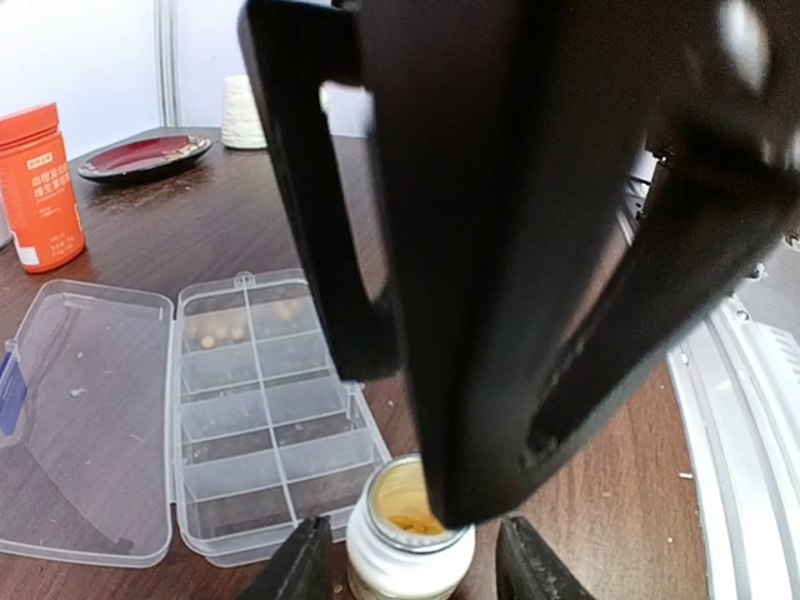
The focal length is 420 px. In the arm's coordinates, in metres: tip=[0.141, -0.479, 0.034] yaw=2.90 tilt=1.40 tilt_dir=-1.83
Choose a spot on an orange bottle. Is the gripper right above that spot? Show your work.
Orange bottle: at (59, 230)
Where the gripper would land: (415, 530)
Gap right in the image ≈ -0.235 m
Gap up in the image ≈ 0.151 m
Image right, in the arm's axes = (cos(yaw), sin(yaw)) = (cos(2.90), sin(2.90)) = (-0.971, 0.239)
Image up, in the arm's axes = (-sin(yaw), cos(yaw)) = (-0.239, -0.971)
Move = gap right · image right + gap up · image up = -0.235 · (-0.971, 0.239) + 0.151 · (-0.239, -0.971) = (0.192, -0.203) m
New position = tip + move = (0.141, -0.479) + (0.192, -0.203) = (0.333, -0.682) m
Distance to move = √(0.192² + (-0.203)²) = 0.279 m
Lined up (within 0.02 m)? 0.279 ≥ 0.02, so no
